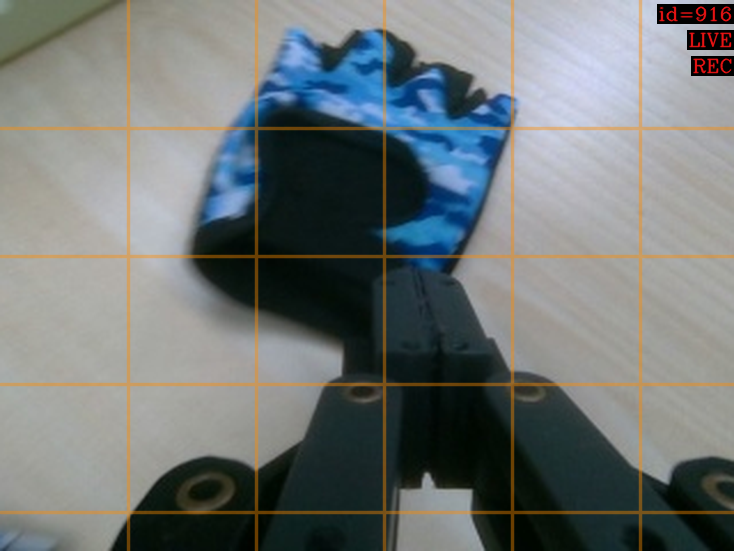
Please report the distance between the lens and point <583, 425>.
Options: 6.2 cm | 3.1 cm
6.2 cm
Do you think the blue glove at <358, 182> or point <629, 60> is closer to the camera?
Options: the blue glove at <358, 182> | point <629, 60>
the blue glove at <358, 182>
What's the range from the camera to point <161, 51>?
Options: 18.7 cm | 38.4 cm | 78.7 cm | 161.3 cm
18.7 cm
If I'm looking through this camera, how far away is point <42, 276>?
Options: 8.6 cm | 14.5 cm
14.5 cm
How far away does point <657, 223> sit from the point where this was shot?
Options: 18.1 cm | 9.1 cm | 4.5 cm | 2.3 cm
18.1 cm
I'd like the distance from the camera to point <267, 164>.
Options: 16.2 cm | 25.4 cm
16.2 cm
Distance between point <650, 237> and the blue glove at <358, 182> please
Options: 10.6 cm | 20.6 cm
10.6 cm
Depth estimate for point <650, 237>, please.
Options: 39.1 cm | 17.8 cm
17.8 cm
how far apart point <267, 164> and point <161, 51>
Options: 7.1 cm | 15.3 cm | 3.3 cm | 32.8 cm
7.1 cm
